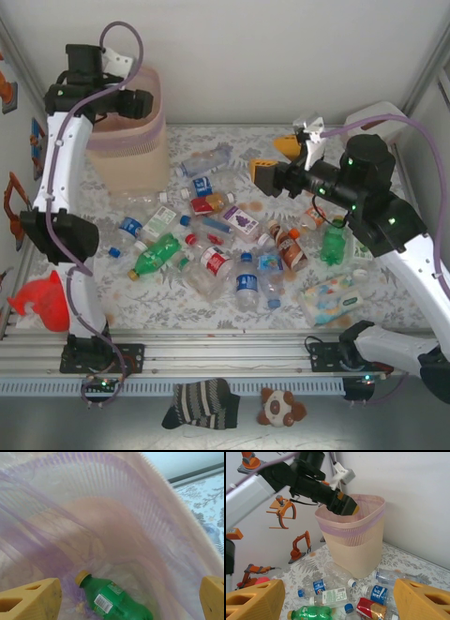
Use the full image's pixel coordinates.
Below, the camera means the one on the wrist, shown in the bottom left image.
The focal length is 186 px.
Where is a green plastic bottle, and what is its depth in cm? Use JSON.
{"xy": [119, 607], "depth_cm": 32.2}
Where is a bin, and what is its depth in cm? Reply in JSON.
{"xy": [138, 488], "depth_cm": 18.0}
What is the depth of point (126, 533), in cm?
28.3
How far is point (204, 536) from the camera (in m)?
0.126
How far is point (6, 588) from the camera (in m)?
0.275
